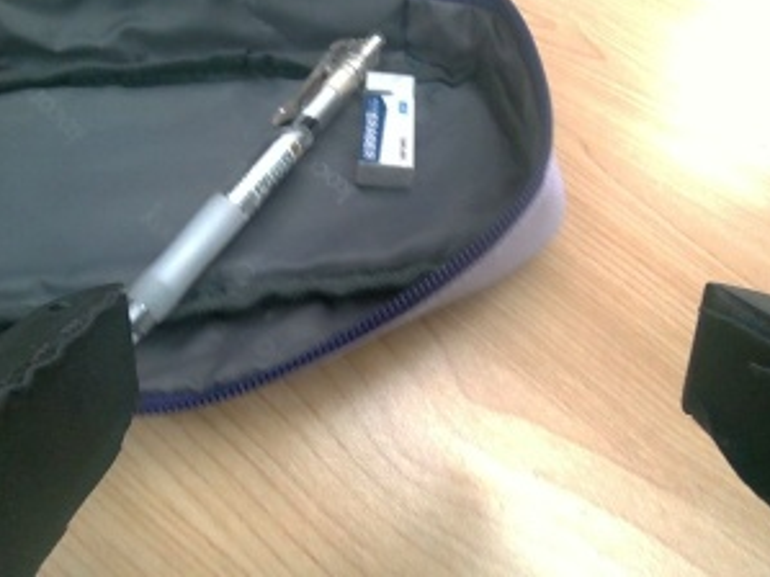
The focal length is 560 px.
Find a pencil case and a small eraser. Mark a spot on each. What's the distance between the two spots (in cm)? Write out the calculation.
Pencil case: at (45, 106), depth ~ 18.9 cm
Small eraser: at (385, 166), depth ~ 17.5 cm
Offset across the image ~ 11.7 cm
Depth offset = 18.9 - 17.5 = 1.4 cm
Distance = sqrt(offset across the image**2 + depth offset**2) = sqrt(11.7**2 + 1.4**2) = 11.8 cm
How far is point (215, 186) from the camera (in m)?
0.179
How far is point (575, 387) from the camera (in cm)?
16.6
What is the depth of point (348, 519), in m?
0.144
